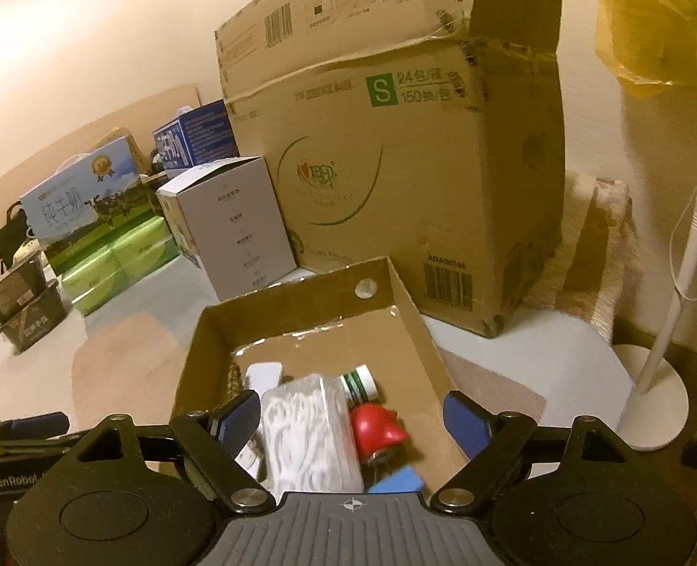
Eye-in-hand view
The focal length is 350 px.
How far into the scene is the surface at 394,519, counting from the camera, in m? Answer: The surface at 394,519 sits 0.05 m from the camera.
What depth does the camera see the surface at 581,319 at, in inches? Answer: Looking through the camera, the surface at 581,319 is about 12 in away.
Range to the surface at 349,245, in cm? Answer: The surface at 349,245 is at a depth of 41 cm.
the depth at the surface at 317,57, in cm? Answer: The z-distance from the camera to the surface at 317,57 is 29 cm.
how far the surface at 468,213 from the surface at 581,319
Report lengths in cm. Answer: The 3D distance between the surface at 468,213 and the surface at 581,319 comes to 18 cm.
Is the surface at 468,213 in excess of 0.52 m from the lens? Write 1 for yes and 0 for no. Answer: 0
